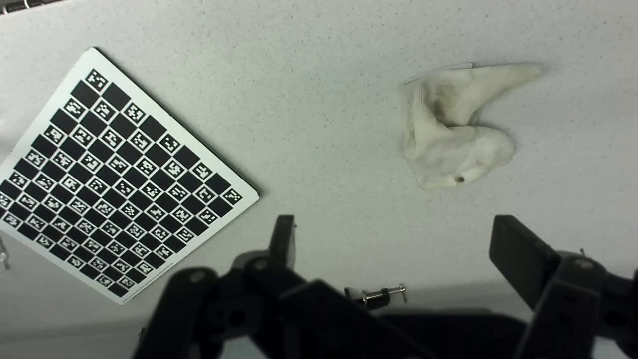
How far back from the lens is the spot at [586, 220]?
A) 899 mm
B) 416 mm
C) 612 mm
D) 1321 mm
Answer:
C) 612 mm
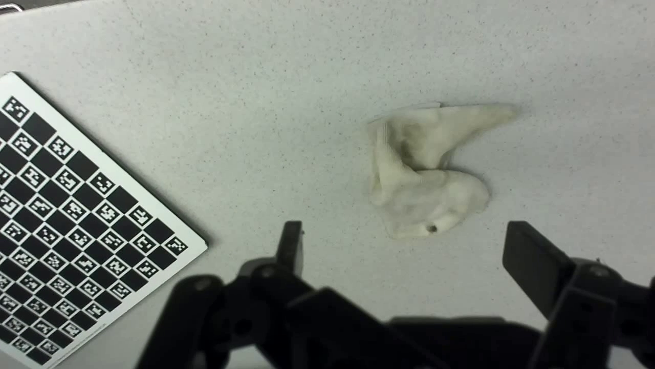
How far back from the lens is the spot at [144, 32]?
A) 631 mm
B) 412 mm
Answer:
B) 412 mm
